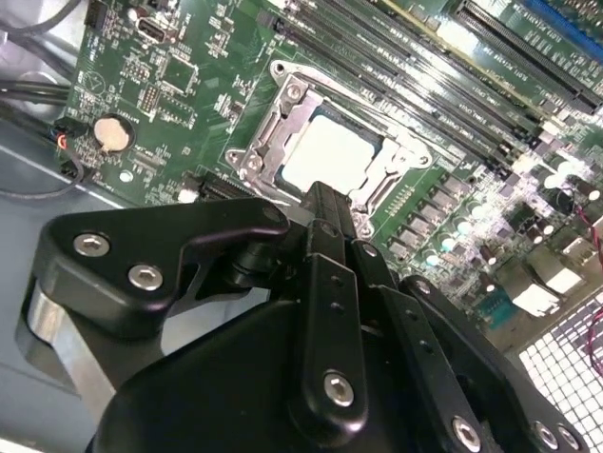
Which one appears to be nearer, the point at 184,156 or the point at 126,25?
the point at 126,25

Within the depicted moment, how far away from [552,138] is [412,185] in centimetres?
7.4

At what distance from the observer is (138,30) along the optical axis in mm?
192

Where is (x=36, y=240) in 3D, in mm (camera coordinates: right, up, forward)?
(-134, -7, 188)

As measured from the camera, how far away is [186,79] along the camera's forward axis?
203 millimetres

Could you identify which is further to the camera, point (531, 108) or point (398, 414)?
point (531, 108)

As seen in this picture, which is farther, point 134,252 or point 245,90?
point 245,90

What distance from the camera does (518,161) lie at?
7.74 inches

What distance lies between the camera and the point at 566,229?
22.9 cm

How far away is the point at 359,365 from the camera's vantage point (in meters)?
0.072

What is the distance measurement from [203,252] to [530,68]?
18.7 cm

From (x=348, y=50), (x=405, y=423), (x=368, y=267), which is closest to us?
(x=405, y=423)

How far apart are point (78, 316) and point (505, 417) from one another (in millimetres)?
95

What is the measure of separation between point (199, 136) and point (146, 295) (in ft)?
0.544

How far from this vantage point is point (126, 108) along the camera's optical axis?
213 mm

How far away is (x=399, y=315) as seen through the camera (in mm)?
93

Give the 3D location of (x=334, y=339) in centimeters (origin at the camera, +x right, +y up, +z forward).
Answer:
(0.7, -2.3, 7.6)

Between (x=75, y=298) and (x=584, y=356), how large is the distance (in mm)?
243

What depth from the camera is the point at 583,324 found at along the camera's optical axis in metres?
0.211

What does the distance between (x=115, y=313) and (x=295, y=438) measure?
0.038m

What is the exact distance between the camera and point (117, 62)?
20.0cm

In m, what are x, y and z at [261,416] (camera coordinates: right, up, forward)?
(-0.007, -0.031, 0.062)

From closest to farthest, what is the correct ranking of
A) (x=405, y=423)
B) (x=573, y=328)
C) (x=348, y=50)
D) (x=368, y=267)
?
1. (x=405, y=423)
2. (x=368, y=267)
3. (x=348, y=50)
4. (x=573, y=328)
